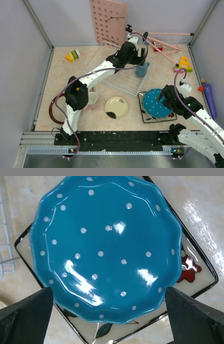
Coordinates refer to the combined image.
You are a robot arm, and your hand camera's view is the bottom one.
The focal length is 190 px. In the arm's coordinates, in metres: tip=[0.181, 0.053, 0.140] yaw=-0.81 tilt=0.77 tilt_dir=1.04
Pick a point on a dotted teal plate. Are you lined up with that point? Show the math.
Dotted teal plate: pixel (108, 245)
Going straight down, the gripper lands at: (130, 270)
Offset right in the image ≈ -0.030 m
Offset up in the image ≈ 0.030 m
Image right, in the arm's axes = (cos(yaw), sin(yaw)) = (cos(-0.81), sin(-0.81)) = (0.689, -0.724)
Image up, in the arm's axes = (-sin(yaw), cos(yaw)) = (0.724, 0.689)
Move = offset right * image right + offset up * image up = -0.030 * (0.689, -0.724) + 0.030 * (0.724, 0.689) = (0.001, 0.042) m
New position = tip + move = (0.181, 0.053) + (0.001, 0.042) = (0.182, 0.095) m
Length of the move = sqrt(0.001^2 + 0.042^2) = 0.042 m
Lined up (within 0.02 m)? 0.042 >= 0.02, so no
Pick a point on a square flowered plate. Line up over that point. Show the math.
Square flowered plate: pixel (195, 276)
Going straight down, the gripper lands at: (130, 270)
Offset right in the image ≈ 0.081 m
Offset up in the image ≈ -0.006 m
Image right, in the arm's axes = (cos(yaw), sin(yaw)) = (cos(-0.81), sin(-0.81)) = (0.689, -0.724)
Image up, in the arm's axes = (-sin(yaw), cos(yaw)) = (0.724, 0.689)
Move = offset right * image right + offset up * image up = 0.081 * (0.689, -0.724) + (-0.006) * (0.724, 0.689) = (0.051, -0.063) m
New position = tip + move = (0.181, 0.053) + (0.051, -0.063) = (0.232, -0.010) m
Length of the move = sqrt(0.051^2 + (-0.063)^2) = 0.081 m
Lined up before moving (within 0.02 m)? 0.081 >= 0.02, so no
